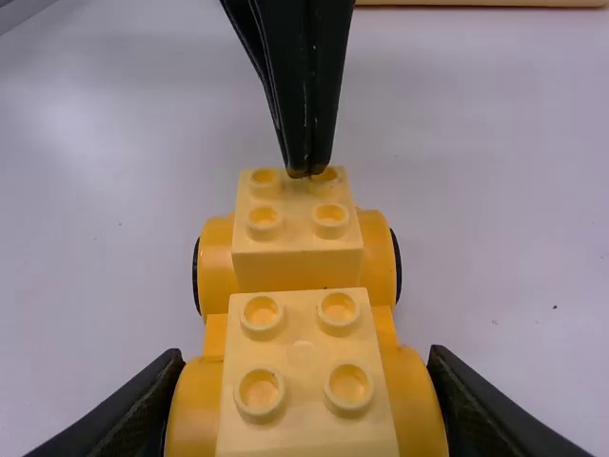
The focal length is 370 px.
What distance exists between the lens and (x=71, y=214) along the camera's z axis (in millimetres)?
157

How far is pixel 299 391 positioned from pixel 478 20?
1.109 ft

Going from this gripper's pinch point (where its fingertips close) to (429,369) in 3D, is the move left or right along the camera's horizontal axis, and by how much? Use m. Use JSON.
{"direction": "right", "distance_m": 0.029}

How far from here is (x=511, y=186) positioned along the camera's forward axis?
16.4cm

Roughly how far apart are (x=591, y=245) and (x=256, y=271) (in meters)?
0.13

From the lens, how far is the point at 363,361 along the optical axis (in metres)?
0.08

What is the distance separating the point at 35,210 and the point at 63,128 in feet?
0.22

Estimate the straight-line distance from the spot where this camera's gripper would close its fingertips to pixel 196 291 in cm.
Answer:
3.9

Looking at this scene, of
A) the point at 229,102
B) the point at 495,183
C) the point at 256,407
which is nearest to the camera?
the point at 256,407

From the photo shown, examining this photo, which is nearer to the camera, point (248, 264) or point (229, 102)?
point (248, 264)

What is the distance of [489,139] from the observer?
188 mm

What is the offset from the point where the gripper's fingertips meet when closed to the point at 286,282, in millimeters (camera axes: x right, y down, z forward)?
(-5, -22, 1)

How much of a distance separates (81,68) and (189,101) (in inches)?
3.94

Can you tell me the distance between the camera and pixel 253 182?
0.10 meters

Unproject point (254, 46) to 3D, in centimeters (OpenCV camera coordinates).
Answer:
(-1.4, -5.2, 10.2)

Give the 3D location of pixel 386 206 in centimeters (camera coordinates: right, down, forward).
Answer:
(3.4, -1.1, 15.7)

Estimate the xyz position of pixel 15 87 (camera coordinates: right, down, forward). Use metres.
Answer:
(-0.186, -0.093, 0.237)

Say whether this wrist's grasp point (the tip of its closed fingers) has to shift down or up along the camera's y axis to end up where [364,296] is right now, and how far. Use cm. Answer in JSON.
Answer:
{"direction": "up", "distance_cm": 2.0}

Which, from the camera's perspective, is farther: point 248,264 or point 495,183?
point 495,183

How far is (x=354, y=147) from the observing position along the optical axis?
0.609 ft

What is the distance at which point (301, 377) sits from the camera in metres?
0.07

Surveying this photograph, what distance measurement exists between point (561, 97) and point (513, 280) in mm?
149

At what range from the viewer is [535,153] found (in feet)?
0.59

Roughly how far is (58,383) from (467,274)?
0.447 feet

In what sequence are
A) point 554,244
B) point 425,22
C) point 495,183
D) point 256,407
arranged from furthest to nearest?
point 425,22, point 495,183, point 554,244, point 256,407

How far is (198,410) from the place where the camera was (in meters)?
0.07
